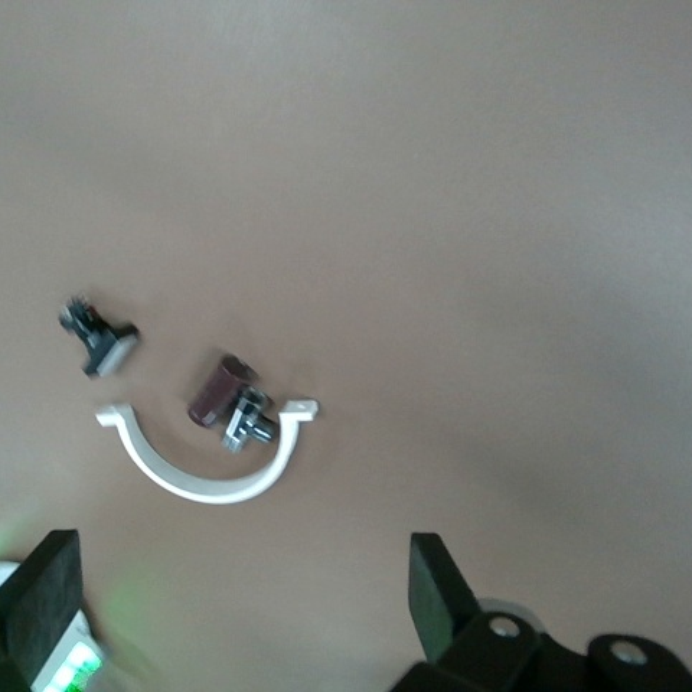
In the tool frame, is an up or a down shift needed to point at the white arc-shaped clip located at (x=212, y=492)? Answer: down
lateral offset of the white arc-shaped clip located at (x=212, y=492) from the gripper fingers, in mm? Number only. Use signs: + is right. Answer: -52
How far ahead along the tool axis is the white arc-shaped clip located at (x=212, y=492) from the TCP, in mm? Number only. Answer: 342
